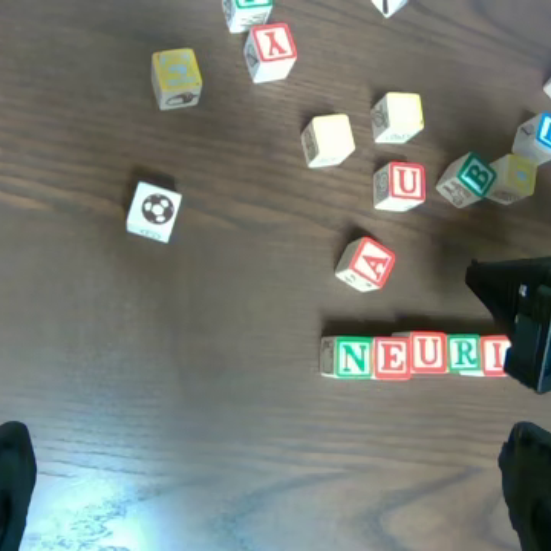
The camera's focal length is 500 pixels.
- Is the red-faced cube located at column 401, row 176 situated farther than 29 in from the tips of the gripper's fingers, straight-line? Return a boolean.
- False
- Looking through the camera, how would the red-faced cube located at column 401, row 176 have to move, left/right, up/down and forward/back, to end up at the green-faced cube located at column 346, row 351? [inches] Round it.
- 2 in left, 5 in down, 1 in back
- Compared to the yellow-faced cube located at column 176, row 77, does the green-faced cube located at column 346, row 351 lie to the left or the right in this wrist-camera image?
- Right
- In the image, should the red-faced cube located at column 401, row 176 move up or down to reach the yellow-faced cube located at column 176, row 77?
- Up
